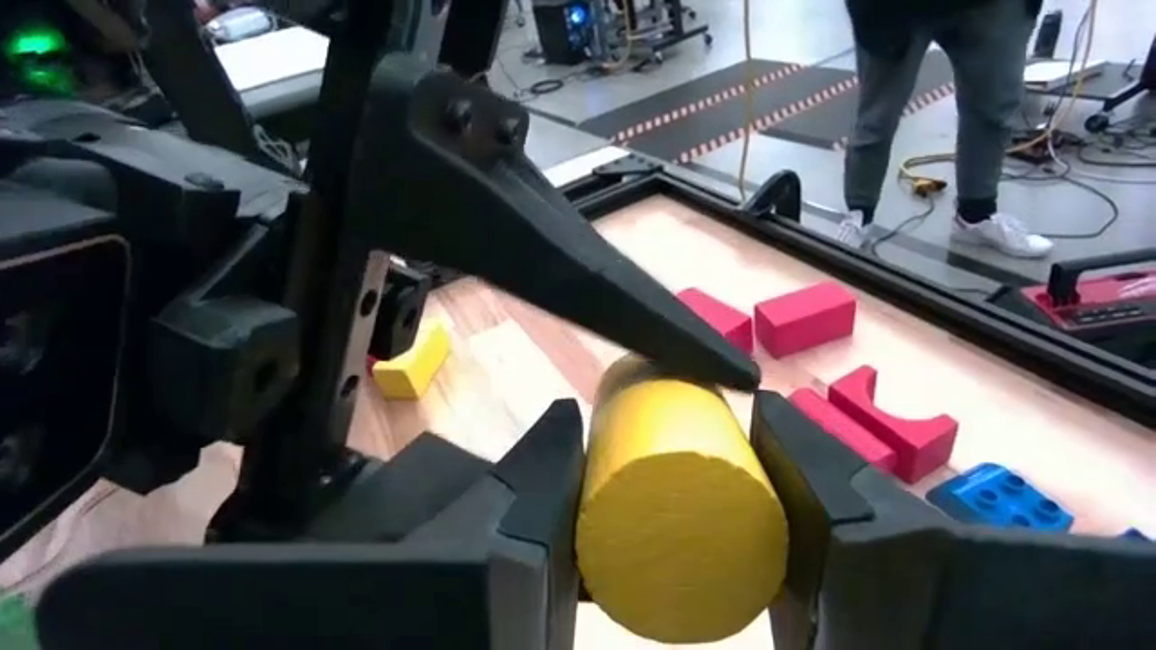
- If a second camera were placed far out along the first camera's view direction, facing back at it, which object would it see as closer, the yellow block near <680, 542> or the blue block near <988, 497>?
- The blue block.
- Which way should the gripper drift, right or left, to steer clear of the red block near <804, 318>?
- Left.
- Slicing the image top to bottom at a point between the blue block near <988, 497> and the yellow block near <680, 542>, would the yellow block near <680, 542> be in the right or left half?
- Left.
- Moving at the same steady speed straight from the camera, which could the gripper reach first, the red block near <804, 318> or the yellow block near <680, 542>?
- The yellow block.
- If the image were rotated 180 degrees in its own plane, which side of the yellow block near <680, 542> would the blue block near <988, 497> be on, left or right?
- Left.
